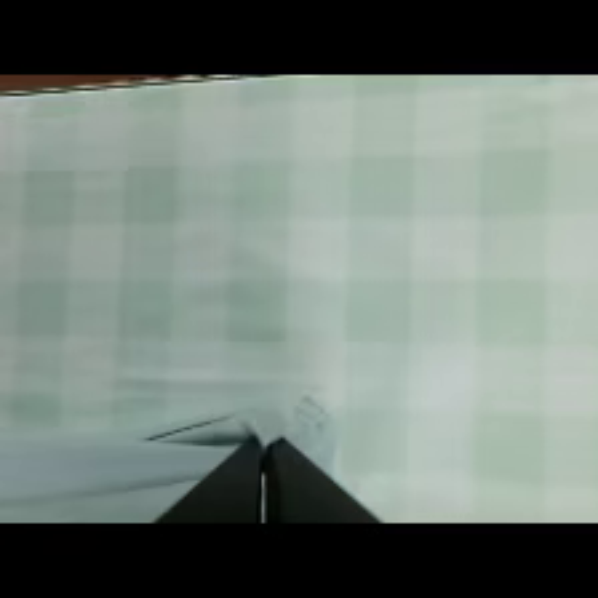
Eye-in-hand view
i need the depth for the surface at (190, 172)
40.7 centimetres
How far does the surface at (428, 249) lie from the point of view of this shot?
37.6 centimetres
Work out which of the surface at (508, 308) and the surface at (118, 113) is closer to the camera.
the surface at (508, 308)
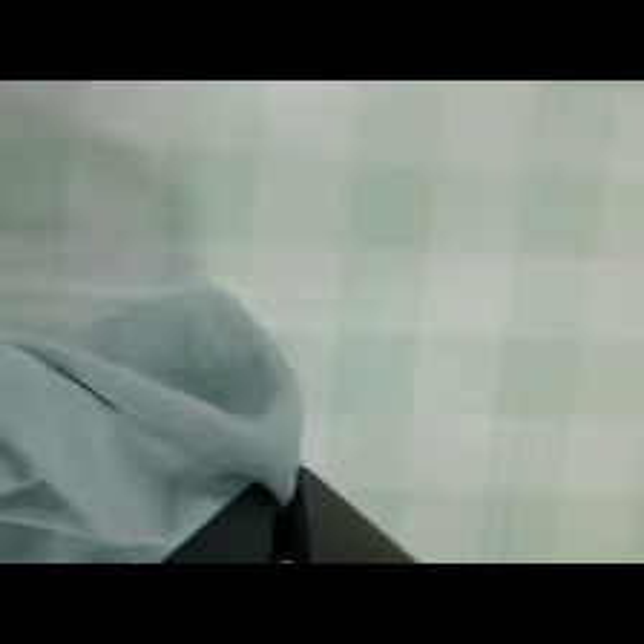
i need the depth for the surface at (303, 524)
16.3 centimetres
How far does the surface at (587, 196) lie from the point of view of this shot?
30.4 centimetres
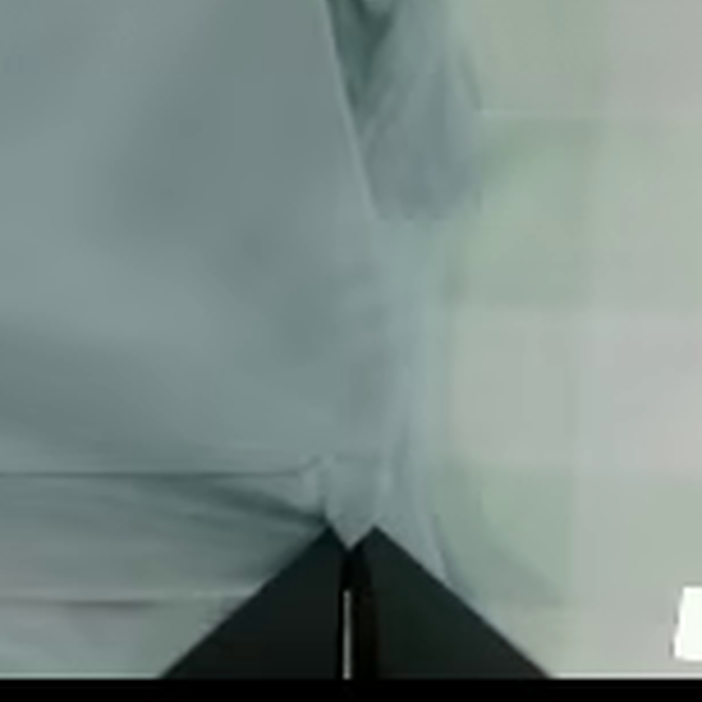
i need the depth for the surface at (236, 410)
24.0 centimetres
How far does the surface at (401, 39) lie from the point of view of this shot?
20.0 centimetres
